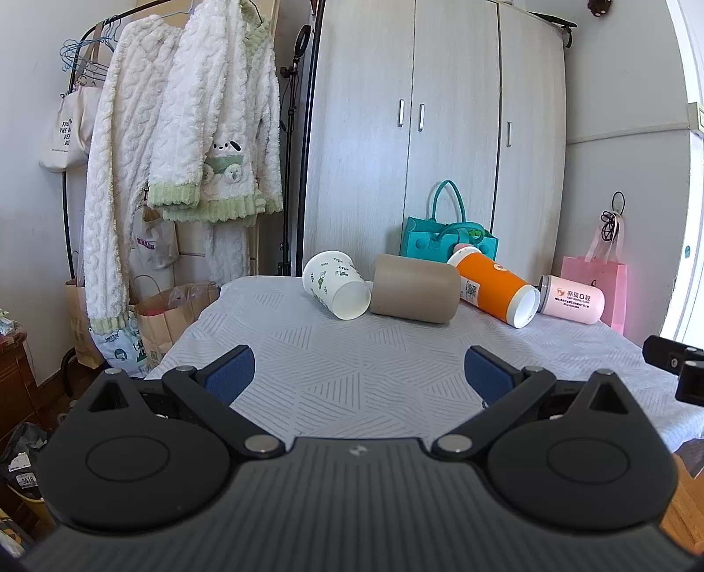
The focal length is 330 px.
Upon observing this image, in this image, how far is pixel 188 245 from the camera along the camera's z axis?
1172mm

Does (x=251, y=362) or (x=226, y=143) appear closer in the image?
(x=251, y=362)

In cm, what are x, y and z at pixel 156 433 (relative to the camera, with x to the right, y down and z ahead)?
(-4.3, 3.5, 5.5)

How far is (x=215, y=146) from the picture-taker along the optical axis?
66.5 centimetres

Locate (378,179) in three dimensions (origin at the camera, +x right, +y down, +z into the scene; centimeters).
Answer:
(7.7, -29.9, 105.2)

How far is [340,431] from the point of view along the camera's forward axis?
0.199 metres

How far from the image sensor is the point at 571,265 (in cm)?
97.8

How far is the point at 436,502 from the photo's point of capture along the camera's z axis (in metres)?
0.043

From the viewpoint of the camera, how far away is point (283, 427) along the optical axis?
197 millimetres

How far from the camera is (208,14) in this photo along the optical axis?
51.3cm

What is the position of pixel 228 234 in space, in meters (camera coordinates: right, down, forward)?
(-0.416, -0.119, 1.013)

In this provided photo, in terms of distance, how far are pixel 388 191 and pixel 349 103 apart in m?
0.323

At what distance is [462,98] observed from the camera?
1000 millimetres

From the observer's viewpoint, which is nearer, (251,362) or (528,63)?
(251,362)

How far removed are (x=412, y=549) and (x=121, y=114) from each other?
0.963 m

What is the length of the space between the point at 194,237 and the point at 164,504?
1.278m

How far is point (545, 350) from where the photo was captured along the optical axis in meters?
0.330

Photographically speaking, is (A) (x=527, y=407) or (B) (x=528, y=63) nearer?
(A) (x=527, y=407)

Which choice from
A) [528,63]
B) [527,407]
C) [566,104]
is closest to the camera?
[527,407]

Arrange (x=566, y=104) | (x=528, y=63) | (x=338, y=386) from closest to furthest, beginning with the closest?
(x=338, y=386) → (x=528, y=63) → (x=566, y=104)

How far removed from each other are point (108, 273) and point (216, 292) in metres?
0.426

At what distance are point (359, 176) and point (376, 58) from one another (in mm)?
423

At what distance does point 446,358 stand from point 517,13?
1.409 metres
